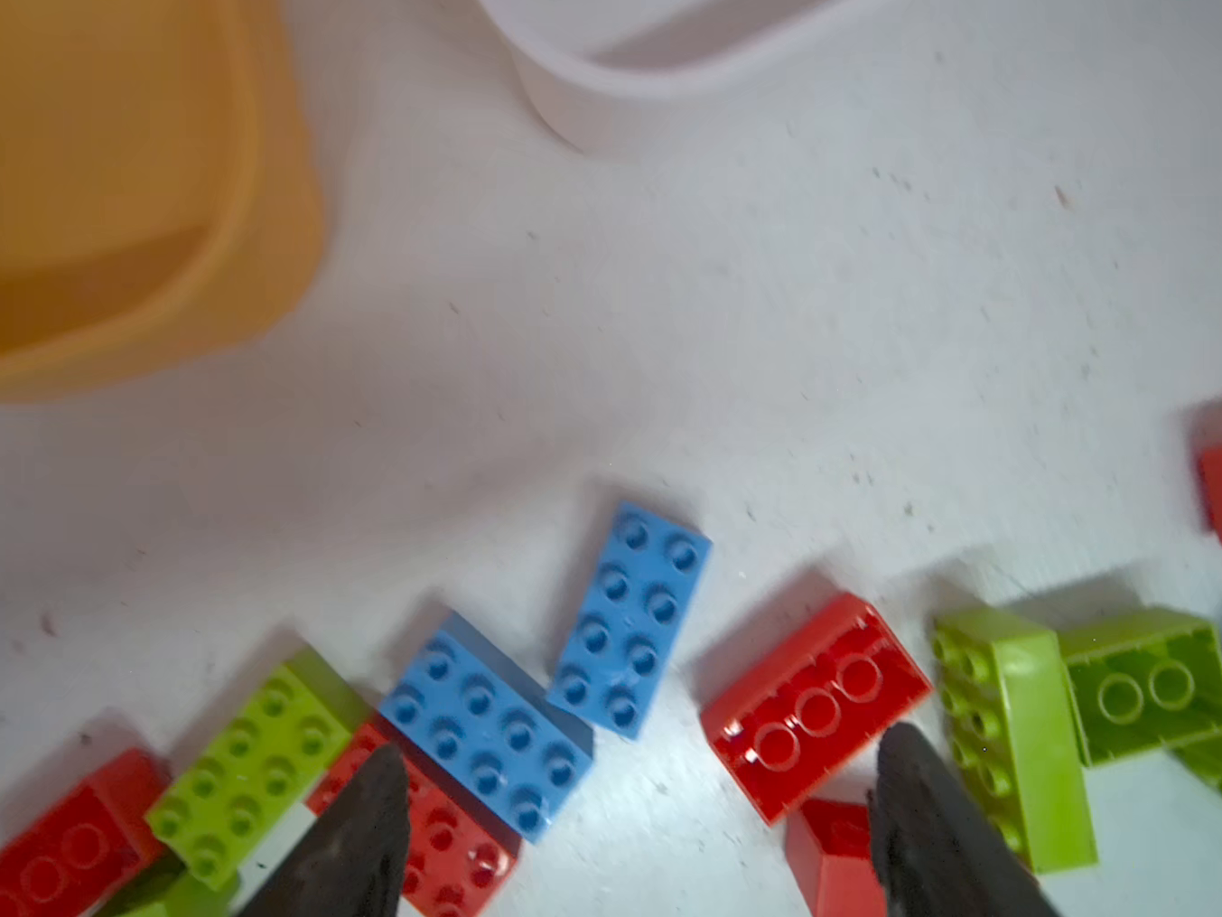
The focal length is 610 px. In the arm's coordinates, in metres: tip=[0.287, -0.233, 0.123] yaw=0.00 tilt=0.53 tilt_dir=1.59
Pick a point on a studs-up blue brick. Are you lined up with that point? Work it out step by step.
Studs-up blue brick: at (466, 706)
Going straight down, the gripper lands at: (585, 638)
Gap right in the image ~ -0.036 m
Gap up in the image ~ -0.019 m
Image right, in the arm's axes = (cos(yaw), sin(yaw)) = (cos(0.00), sin(0.00)) = (1.000, 0.000)
Image up, in the arm's axes = (-sin(yaw), cos(yaw)) = (0.000, 1.000)
Move = gap right * image right + gap up * image up = -0.036 * (1.000, 0.000) + (-0.019) * (0.000, 1.000) = (-0.036, -0.019) m
New position = tip + move = (0.287, -0.233) + (-0.036, -0.019) = (0.251, -0.252) m
Length of the move = sqrt((-0.036)**2 + (-0.019)**2) = 0.041 m
Lined up (within 0.02 m)? 0.041 >= 0.02, so no
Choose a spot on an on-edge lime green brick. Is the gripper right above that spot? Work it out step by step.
On-edge lime green brick: at (1002, 669)
Going straight down, the gripper lands at: (585, 638)
Gap right in the image ~ 0.122 m
Gap up in the image ~ -0.006 m
Image right, in the arm's axes = (cos(yaw), sin(yaw)) = (cos(0.00), sin(0.00)) = (1.000, 0.000)
Image up, in the arm's axes = (-sin(yaw), cos(yaw)) = (0.000, 1.000)
Move = gap right * image right + gap up * image up = 0.122 * (1.000, 0.000) + (-0.006) * (0.000, 1.000) = (0.122, -0.006) m
New position = tip + move = (0.287, -0.233) + (0.122, -0.006) = (0.409, -0.239) m
Length of the move = sqrt(0.122**2 + (-0.006)**2) = 0.122 m
Lined up (within 0.02 m)? 0.122 >= 0.02, so no
